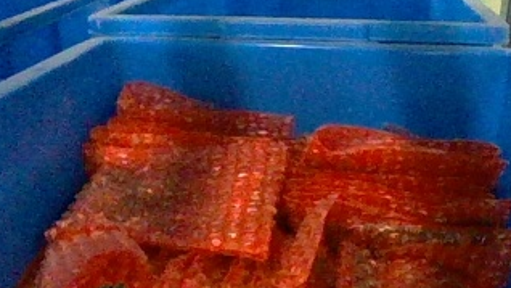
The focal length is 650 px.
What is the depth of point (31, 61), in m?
0.615
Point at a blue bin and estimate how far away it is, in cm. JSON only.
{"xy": [420, 7], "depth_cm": 94.5}
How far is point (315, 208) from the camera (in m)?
0.392
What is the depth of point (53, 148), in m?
0.427
